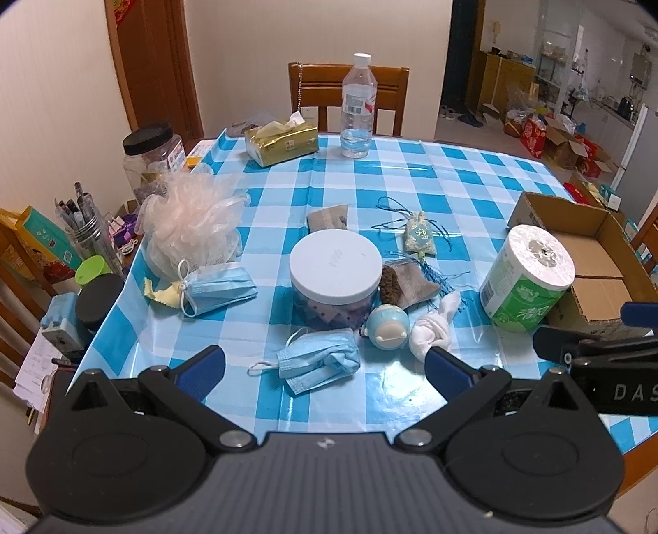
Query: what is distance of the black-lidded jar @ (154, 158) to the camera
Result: 41.0 centimetres.
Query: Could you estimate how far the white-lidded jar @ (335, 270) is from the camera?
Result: 30.6 centimetres.
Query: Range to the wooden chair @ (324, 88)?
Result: 85.2 centimetres.
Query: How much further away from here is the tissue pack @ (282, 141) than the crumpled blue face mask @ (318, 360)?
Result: 27.0 centimetres.
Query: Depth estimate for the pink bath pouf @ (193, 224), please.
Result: 33.4 centimetres.
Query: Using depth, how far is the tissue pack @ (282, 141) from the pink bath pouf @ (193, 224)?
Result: 30.7 centimetres.
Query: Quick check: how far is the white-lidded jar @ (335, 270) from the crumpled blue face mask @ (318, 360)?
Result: 8.9 centimetres.
